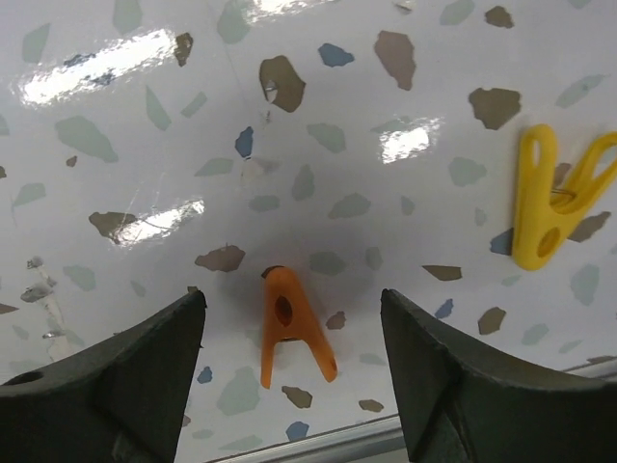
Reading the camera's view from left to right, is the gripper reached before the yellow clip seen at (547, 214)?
yes
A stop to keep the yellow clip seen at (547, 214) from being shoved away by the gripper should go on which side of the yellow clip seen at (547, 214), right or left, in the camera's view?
right
